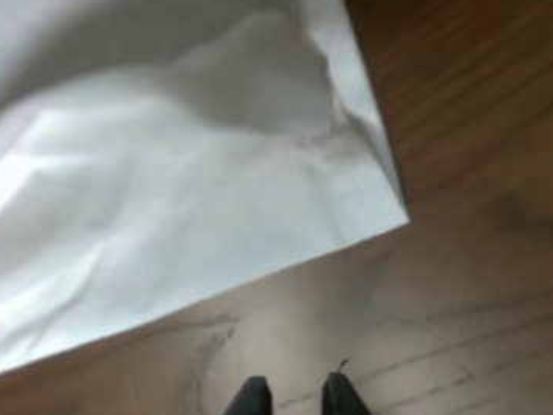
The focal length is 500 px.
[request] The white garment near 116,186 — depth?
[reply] 8.1 inches or so.
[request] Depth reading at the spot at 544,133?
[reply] The camera is 7.7 inches from the spot at 544,133.
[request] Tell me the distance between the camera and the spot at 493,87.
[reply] The spot at 493,87 sits about 7.5 inches away.
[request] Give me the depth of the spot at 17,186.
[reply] 8.1 inches from the camera.
